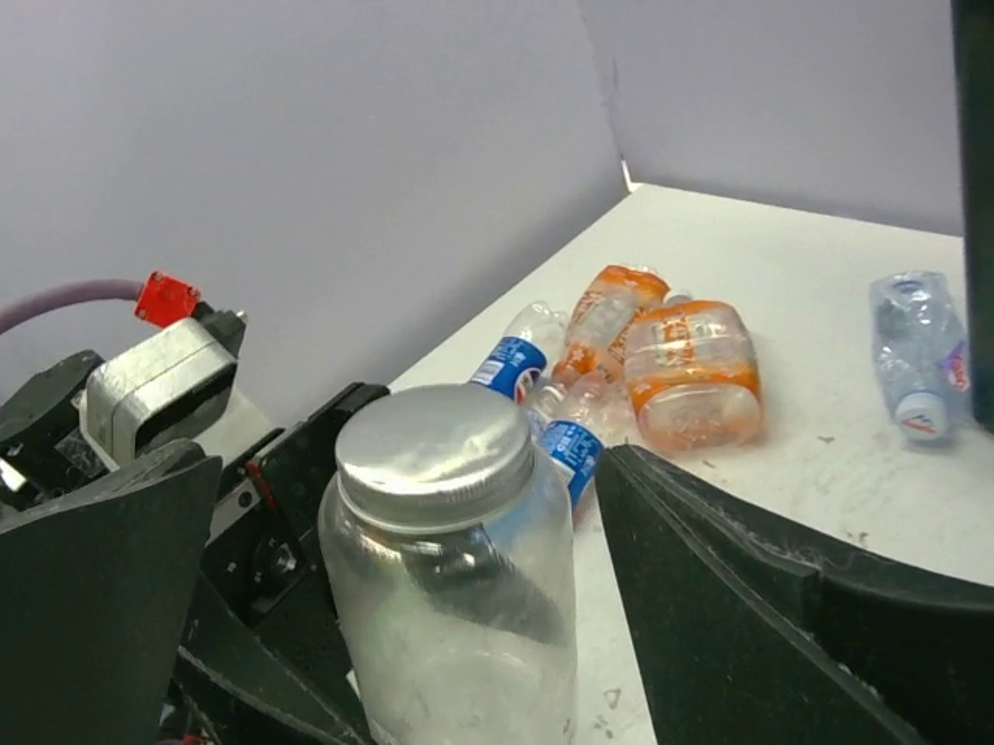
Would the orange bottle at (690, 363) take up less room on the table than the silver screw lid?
no
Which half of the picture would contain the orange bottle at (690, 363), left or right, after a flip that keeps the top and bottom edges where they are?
left
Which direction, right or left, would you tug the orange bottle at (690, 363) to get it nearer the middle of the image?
left
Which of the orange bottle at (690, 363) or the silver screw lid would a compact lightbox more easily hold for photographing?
the silver screw lid
